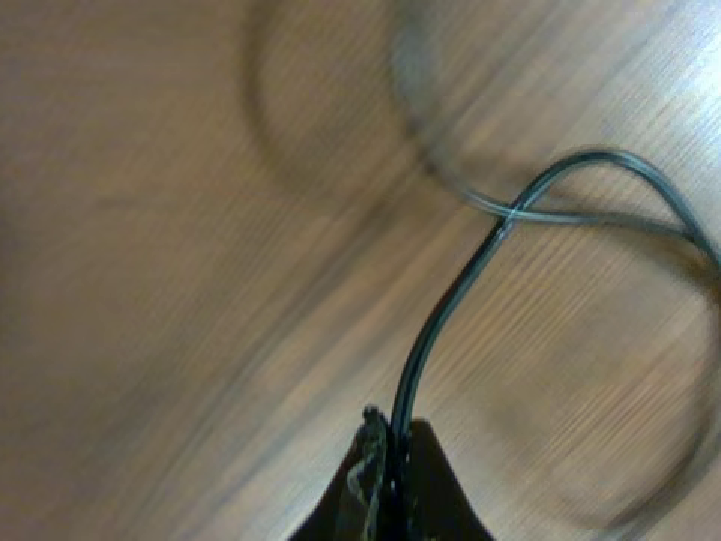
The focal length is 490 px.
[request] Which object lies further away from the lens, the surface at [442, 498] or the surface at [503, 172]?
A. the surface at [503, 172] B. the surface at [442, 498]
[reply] A
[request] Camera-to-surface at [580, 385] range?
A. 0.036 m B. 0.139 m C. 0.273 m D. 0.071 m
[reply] B
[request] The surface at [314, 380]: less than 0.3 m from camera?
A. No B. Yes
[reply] B
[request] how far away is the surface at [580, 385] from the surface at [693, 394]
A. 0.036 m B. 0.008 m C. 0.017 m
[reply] A
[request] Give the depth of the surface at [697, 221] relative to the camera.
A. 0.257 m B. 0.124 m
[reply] B
